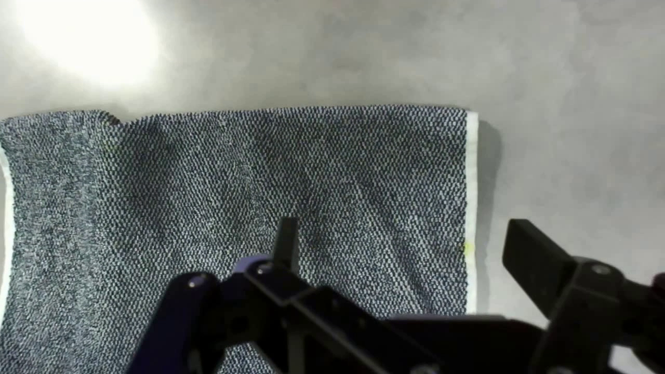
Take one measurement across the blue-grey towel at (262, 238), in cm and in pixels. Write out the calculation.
True size ≈ 41.0 cm
Edge pixels: (6, 243), (473, 235)
Apparent size = sqrt((473 - 6)^2 + (243 - 235)^2) = 467 px
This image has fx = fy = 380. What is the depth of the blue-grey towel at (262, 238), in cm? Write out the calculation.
Distance = focal length * true size / apparent size = 380 * 41.0 / 467 = 33.4 cm
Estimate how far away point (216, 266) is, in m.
0.302
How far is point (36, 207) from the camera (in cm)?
33.9
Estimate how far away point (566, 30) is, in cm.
28.8
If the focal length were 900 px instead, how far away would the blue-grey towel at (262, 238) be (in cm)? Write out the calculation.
Distance = focal length * true size / apparent size = 900 * 41.0 / 467 = 79.0 cm
